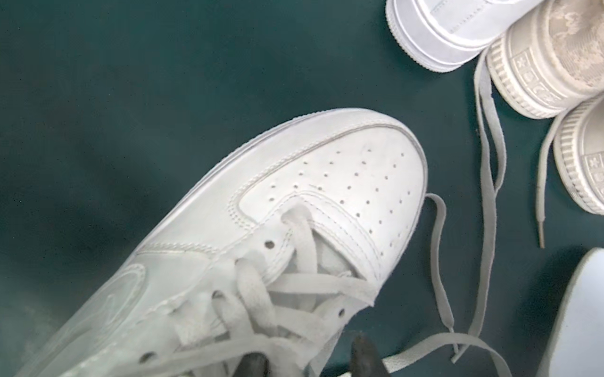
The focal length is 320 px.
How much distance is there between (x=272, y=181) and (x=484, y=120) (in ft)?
0.610

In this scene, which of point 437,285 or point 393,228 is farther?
point 437,285

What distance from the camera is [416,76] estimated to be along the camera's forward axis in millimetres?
231

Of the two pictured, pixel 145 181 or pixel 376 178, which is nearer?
pixel 376 178

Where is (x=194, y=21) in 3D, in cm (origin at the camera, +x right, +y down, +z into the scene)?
(-6.8, -9.9, 19.8)

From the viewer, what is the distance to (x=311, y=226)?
0.137 m

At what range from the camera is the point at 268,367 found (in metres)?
0.095

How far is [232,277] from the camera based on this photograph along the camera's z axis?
115mm

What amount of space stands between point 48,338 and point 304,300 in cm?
14.7

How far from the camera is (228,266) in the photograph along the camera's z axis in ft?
0.388

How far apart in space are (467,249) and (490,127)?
8.7cm

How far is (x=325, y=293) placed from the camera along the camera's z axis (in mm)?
123

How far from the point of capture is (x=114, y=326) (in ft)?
0.332

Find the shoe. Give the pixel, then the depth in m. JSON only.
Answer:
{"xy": [308, 191], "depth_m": 0.144}

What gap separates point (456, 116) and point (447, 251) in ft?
0.303

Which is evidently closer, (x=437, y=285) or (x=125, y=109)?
(x=125, y=109)

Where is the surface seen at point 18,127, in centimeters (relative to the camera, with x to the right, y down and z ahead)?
(-15.6, -3.1, 17.3)

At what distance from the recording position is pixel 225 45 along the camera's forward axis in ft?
0.661
